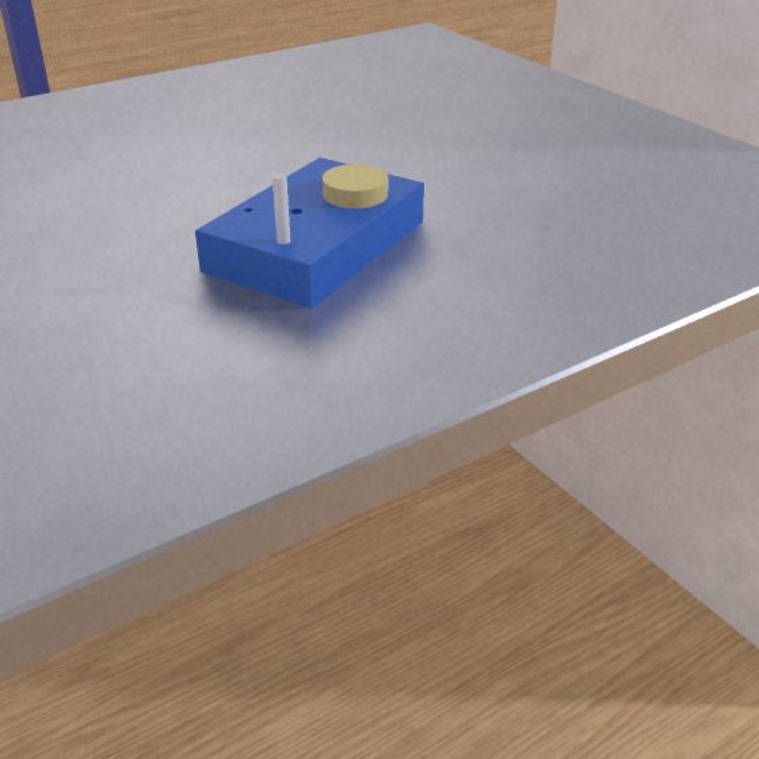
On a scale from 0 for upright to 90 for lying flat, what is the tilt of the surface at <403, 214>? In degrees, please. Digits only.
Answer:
0
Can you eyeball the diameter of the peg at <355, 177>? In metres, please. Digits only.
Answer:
0.036
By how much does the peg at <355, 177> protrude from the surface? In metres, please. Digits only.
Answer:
0.010
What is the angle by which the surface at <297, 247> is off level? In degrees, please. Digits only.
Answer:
1
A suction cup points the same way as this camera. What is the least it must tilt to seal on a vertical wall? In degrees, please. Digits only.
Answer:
36
